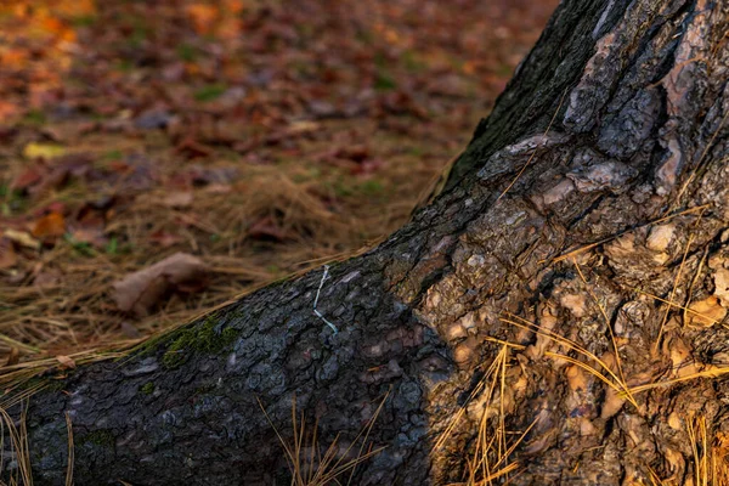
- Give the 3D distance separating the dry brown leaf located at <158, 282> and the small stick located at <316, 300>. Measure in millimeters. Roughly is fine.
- A string stretched from the dry brown leaf located at <158, 282> to the small stick located at <316, 300> would measure 237 mm.
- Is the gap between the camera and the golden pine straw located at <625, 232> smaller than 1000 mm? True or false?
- True.
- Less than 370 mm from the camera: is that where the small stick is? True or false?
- False.
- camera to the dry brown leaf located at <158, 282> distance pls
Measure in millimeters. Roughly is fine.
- The scene depth at the dry brown leaf located at <158, 282> is 862 mm.
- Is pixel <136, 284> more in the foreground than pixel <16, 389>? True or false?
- False.
